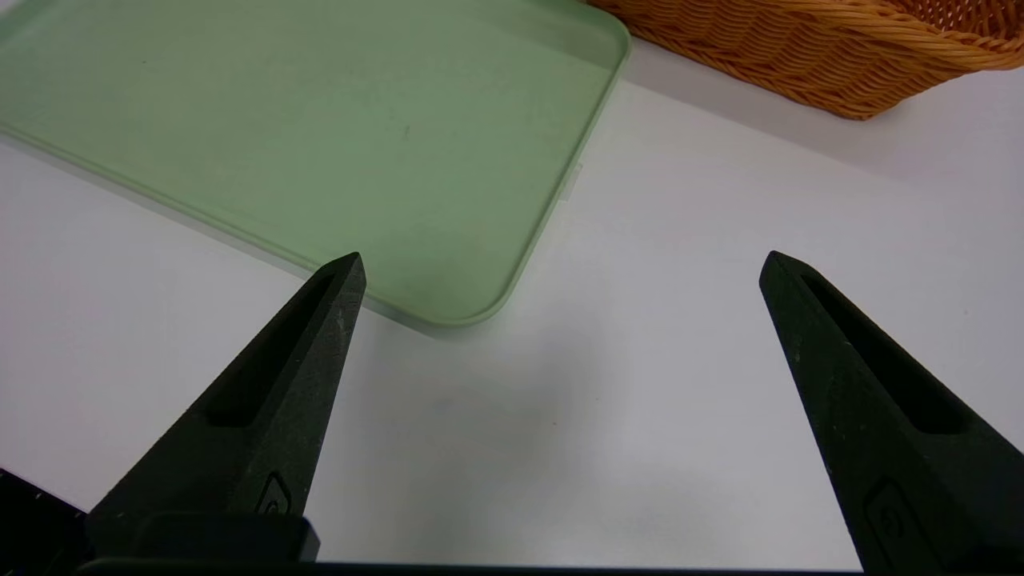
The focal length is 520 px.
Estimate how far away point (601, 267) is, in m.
0.30
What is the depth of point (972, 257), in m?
0.32
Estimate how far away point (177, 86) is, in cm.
33.1
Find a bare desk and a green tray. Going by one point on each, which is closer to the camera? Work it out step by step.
Bare desk: pixel (640, 385), depth ≈ 27.2 cm
Green tray: pixel (319, 121), depth ≈ 32.8 cm
Comparison: 27.2 < 32.8
Closer to the camera: bare desk
